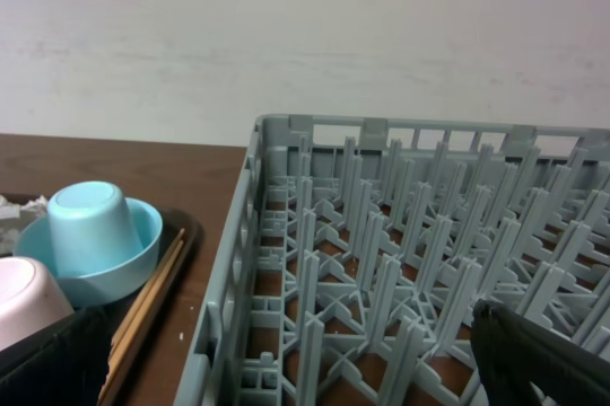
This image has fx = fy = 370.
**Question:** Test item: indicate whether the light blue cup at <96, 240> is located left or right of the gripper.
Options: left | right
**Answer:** left

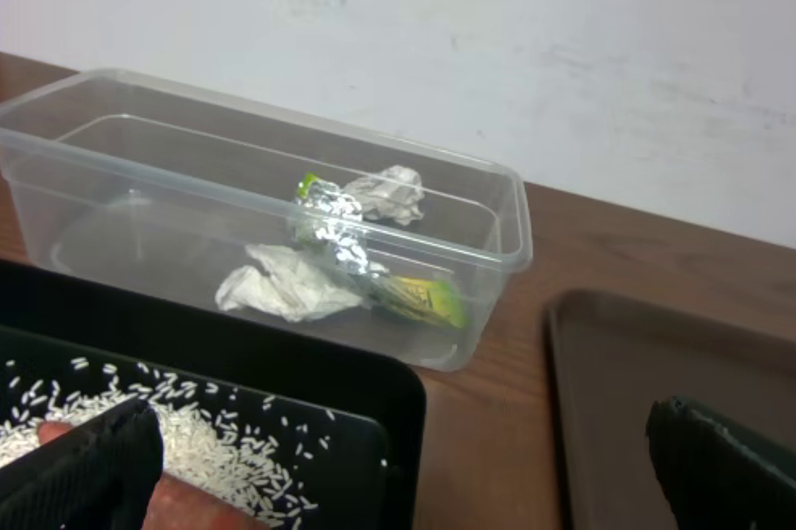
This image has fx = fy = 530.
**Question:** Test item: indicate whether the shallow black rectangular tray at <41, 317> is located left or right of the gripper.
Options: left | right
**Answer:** left

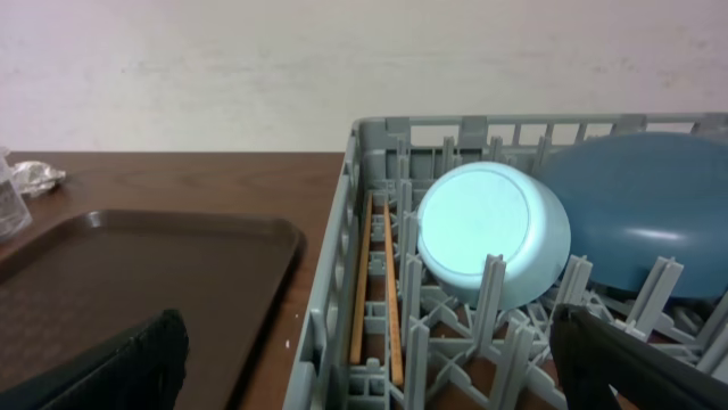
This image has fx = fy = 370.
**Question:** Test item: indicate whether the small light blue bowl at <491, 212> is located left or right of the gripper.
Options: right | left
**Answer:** right

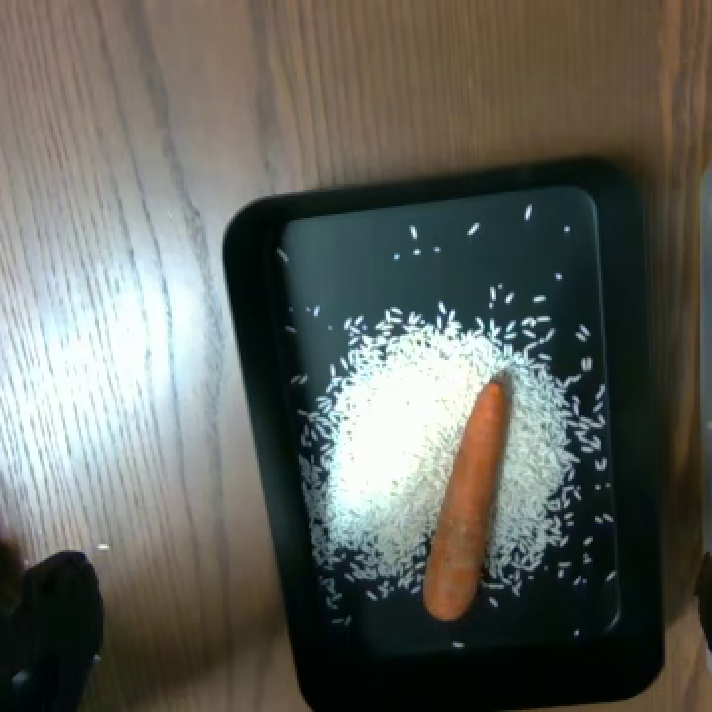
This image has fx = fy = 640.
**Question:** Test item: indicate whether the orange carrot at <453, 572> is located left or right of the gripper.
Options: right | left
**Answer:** right

